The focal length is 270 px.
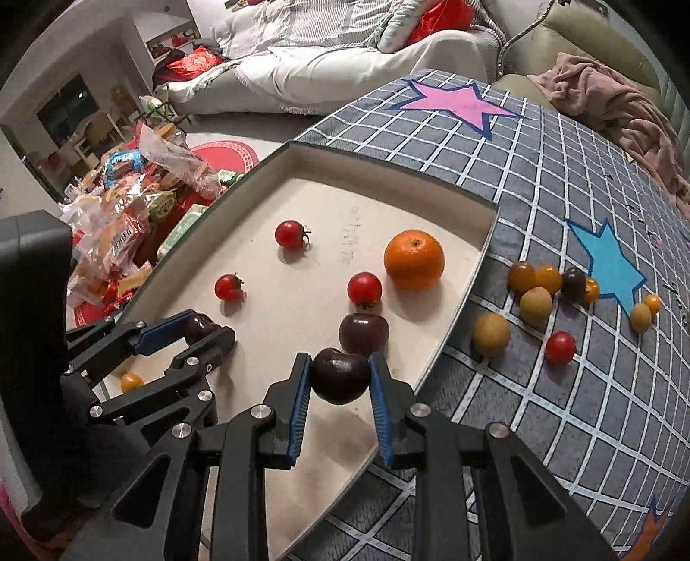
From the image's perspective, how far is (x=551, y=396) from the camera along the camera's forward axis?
125 millimetres

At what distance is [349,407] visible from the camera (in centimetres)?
14.7

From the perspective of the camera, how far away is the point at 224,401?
0.158 m

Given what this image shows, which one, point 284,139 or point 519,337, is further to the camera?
point 284,139

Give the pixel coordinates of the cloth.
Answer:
(560, 173)

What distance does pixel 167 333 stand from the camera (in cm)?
15.0

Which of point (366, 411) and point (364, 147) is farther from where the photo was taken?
point (364, 147)

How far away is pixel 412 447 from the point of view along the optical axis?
0.210 ft

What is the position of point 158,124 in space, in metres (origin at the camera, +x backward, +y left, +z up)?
(-1.583, 1.603, 1.521)

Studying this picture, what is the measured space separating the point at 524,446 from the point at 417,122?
0.355 m

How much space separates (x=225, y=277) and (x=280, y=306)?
0.046 metres

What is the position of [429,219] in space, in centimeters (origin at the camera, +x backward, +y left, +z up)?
(-19.9, -7.3, 6.1)

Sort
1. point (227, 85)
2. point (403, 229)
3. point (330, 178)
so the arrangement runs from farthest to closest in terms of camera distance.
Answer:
point (227, 85) > point (330, 178) > point (403, 229)

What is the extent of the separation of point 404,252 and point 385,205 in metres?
0.078

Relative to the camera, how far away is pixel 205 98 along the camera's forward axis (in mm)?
1401

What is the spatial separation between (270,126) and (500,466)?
184.8cm

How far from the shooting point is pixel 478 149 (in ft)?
0.794

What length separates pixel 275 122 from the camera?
4.766ft
